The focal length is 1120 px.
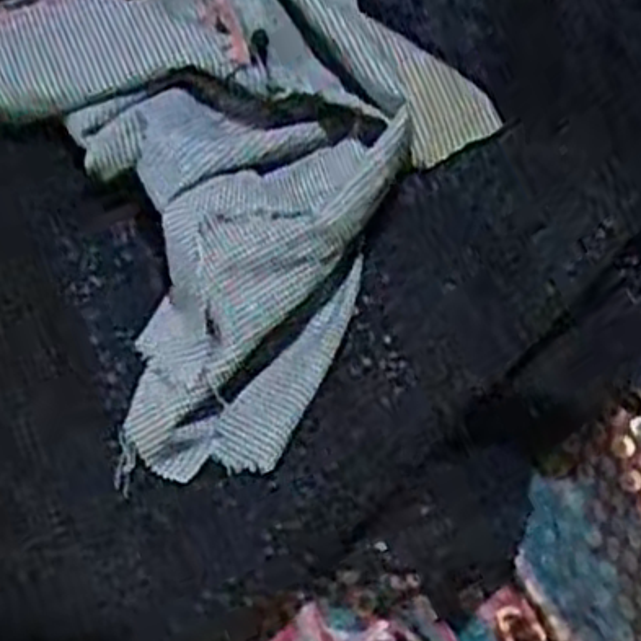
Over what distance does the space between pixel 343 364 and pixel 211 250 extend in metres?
0.100

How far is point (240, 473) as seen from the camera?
1.998 feet

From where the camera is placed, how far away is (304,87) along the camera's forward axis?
0.620m

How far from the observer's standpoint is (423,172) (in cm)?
68.7

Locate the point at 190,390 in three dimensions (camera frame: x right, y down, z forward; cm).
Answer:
(-6.9, 3.7, 58.6)

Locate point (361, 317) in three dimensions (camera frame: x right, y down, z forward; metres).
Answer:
(0.023, -0.002, 0.645)

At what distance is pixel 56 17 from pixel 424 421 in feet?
1.208

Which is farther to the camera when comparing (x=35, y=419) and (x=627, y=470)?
(x=627, y=470)

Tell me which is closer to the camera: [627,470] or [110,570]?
[110,570]

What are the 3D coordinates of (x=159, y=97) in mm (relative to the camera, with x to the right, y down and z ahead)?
(-93, -129, 643)

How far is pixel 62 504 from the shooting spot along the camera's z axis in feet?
1.988

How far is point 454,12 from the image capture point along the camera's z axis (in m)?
1.108

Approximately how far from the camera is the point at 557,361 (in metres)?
0.667

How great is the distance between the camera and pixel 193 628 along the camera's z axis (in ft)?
2.055

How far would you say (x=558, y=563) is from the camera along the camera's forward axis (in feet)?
2.319

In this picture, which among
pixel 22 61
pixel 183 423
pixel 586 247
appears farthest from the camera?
pixel 22 61

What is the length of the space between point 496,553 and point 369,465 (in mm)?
111

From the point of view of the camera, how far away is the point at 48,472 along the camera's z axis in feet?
2.016

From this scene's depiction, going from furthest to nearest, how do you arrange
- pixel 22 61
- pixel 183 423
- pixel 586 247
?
pixel 22 61 → pixel 586 247 → pixel 183 423

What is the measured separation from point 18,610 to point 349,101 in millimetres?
340

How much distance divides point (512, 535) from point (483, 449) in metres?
0.062

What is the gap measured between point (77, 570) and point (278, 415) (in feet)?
0.456

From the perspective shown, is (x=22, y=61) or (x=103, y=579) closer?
(x=103, y=579)
